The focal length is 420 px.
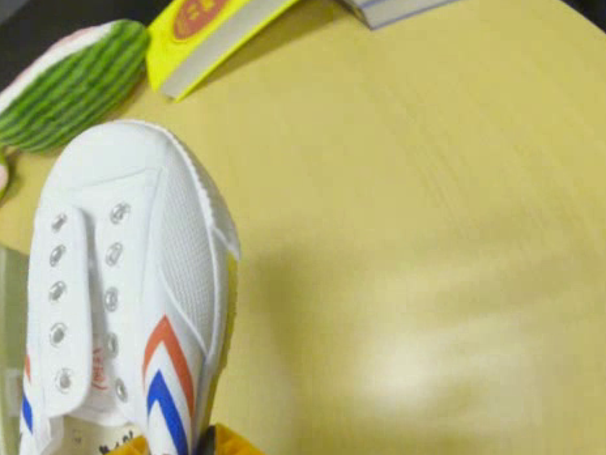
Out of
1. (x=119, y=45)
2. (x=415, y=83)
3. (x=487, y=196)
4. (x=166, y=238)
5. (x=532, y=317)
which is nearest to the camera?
(x=166, y=238)

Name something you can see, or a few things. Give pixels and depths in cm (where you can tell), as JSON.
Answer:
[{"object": "yellow book", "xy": [230, 7], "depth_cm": 43.2}, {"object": "striped green watermelon plush", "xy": [68, 84], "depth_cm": 45.7}, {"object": "wooden table", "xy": [478, 222], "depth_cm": 32.9}, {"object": "white canvas shoe", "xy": [129, 273]}]

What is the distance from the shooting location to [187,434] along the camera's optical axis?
0.107 meters

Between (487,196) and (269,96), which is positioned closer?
(487,196)

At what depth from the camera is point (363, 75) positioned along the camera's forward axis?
43.4cm

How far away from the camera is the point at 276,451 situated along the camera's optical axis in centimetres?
29.6

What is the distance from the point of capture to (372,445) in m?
0.277

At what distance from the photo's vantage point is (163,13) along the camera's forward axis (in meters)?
0.533

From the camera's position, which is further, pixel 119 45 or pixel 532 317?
pixel 119 45

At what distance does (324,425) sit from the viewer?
296 millimetres

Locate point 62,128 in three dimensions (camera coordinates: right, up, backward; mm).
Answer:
(-325, 169, -506)

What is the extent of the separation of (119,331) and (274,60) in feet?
1.513

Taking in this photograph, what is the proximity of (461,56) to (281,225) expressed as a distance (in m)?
0.296

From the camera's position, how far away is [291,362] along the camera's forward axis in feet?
1.079

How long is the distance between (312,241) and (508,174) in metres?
0.193

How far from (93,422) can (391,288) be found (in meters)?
0.257

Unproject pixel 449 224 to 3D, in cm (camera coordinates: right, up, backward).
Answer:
(12.4, 0.5, -33.7)

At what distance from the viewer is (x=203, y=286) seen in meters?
0.130
